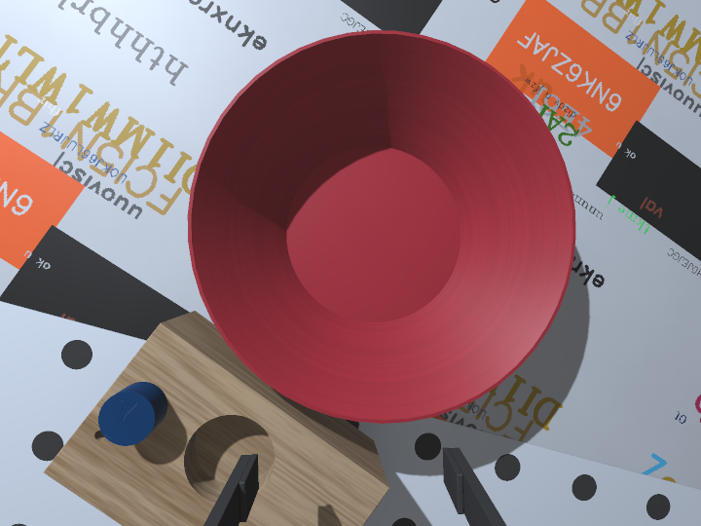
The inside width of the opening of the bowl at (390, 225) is 19 cm.
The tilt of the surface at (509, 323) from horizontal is 50 degrees.
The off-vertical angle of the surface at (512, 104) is 40 degrees.
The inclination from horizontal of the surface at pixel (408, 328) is 50 degrees.
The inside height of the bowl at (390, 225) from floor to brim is 5 cm.
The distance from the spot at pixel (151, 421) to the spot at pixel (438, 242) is 18 cm.
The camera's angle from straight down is 5 degrees.
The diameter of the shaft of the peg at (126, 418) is 2 cm.
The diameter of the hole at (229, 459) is 4 cm.
